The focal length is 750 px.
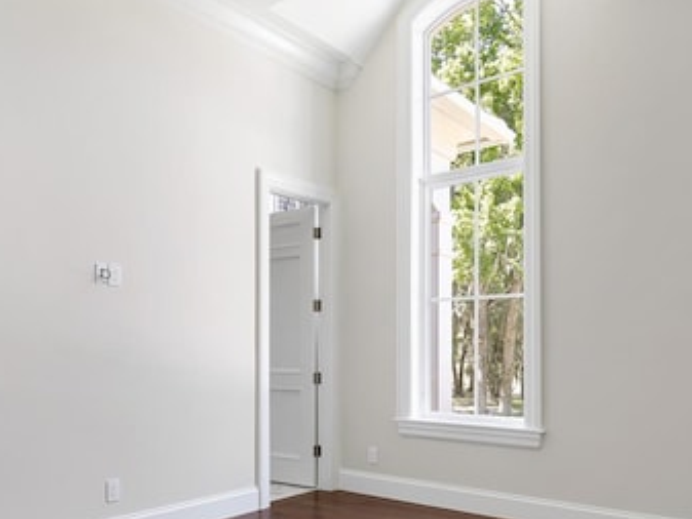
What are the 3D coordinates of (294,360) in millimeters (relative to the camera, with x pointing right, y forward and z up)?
(-406, 5819, -772)

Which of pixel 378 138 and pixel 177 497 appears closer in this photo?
pixel 177 497

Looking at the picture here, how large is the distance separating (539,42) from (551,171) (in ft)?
2.74

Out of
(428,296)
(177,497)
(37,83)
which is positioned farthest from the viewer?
(428,296)

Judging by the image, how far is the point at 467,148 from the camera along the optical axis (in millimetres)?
5296

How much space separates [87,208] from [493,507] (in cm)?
310

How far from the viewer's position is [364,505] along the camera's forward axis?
5.15m

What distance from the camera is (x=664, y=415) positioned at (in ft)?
14.3

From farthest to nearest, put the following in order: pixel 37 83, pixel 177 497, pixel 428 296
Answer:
pixel 428 296 → pixel 177 497 → pixel 37 83

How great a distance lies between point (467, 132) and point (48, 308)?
3.07 m

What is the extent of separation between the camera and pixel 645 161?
448cm

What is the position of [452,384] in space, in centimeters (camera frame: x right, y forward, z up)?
(72, 536, -86)

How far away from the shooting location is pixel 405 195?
5.45m

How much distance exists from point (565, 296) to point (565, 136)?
3.22ft

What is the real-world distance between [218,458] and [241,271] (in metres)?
1.19

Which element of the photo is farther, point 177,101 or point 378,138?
point 378,138

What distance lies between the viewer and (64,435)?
147 inches

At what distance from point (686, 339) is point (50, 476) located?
342 centimetres

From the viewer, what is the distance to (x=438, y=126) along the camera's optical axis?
5505 millimetres

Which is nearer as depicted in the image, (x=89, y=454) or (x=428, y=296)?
(x=89, y=454)

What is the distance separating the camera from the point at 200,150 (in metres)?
4.62

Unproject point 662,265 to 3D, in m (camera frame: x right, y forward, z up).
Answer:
(1.74, 4.40, -0.03)

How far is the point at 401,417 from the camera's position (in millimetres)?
5366
